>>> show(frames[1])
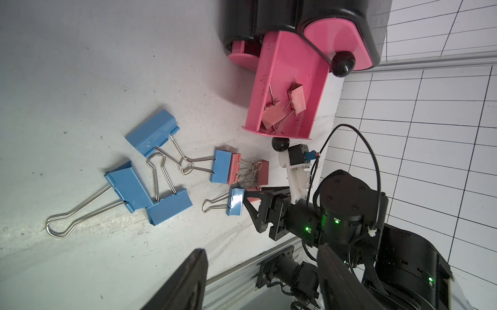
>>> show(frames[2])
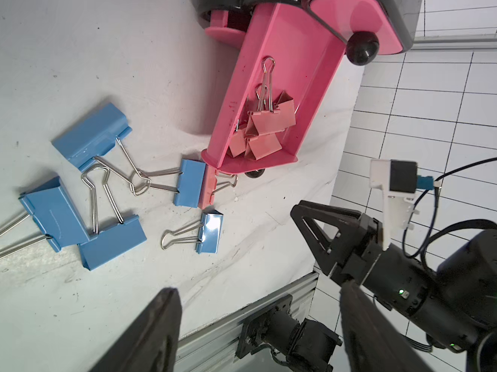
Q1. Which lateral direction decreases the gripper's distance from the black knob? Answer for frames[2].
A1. Right

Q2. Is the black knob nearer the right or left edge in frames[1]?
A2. Right

